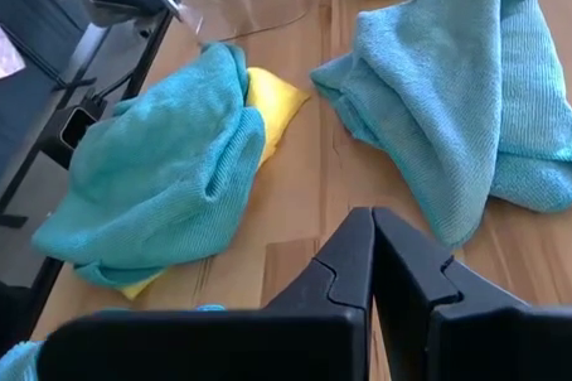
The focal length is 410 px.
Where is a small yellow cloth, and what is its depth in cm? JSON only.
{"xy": [276, 97], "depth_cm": 35.9}
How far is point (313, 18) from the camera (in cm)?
45.6
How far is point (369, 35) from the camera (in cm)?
31.3
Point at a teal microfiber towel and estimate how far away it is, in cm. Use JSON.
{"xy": [442, 90], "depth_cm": 26.6}
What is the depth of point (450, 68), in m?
0.27
